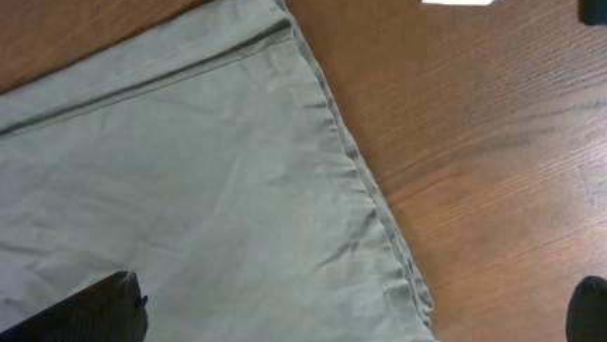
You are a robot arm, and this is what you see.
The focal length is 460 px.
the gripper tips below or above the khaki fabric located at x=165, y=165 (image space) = below
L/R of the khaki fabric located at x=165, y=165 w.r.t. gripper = left
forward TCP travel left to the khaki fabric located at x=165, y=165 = 0.21 metres
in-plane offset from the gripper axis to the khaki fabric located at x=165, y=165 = left: 0.14 metres and down: 0.08 metres
